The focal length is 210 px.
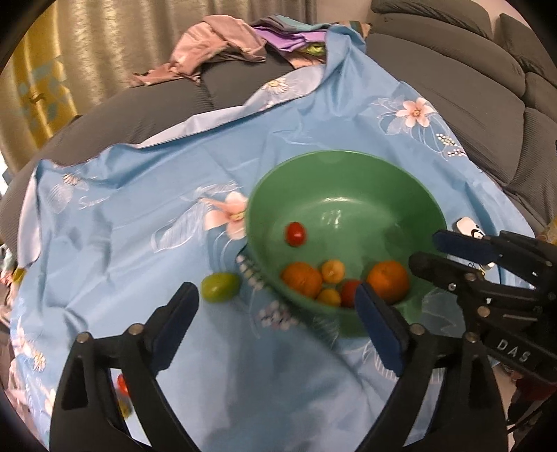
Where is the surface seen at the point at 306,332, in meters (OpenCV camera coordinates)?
(0.023, 0.089, 0.165)

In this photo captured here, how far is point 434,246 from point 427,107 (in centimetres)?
51.4

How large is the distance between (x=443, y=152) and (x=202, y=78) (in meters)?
0.640

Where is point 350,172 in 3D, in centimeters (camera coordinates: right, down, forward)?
(9.4, -7.3, 26.4)

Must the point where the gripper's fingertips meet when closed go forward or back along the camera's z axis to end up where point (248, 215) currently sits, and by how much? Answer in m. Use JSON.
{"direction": "forward", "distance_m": 0.064}

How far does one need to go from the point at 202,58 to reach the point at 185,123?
0.183 meters

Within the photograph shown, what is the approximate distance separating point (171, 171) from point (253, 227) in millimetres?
304

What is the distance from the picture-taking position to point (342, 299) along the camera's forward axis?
19.2 cm

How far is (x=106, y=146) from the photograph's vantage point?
0.339m

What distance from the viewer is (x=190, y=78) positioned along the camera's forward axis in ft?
1.367

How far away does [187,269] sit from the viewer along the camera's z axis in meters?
0.245

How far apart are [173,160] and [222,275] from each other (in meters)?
0.347

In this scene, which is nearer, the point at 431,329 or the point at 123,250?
the point at 431,329

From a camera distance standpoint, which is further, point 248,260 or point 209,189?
point 209,189

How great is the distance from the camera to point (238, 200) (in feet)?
1.005

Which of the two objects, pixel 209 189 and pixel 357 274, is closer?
pixel 357 274

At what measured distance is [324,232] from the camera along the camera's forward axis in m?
0.263

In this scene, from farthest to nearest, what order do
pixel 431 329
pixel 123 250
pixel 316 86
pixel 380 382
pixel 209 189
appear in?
pixel 316 86
pixel 209 189
pixel 123 250
pixel 431 329
pixel 380 382

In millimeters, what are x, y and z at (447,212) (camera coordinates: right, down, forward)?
(290, -25, 284)

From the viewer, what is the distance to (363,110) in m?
0.509

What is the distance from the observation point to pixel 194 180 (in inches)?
14.13

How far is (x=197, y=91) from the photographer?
0.437 meters

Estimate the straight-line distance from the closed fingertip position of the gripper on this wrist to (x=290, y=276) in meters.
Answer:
0.068

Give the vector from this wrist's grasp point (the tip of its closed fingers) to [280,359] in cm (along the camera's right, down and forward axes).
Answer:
(0.2, 8.4, 3.4)

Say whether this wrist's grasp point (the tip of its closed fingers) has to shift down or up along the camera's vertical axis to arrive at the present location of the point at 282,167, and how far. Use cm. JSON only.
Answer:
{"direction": "up", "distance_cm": 10.4}

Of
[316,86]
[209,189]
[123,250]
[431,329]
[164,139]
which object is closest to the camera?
[431,329]

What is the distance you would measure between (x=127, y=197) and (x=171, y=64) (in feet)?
1.288
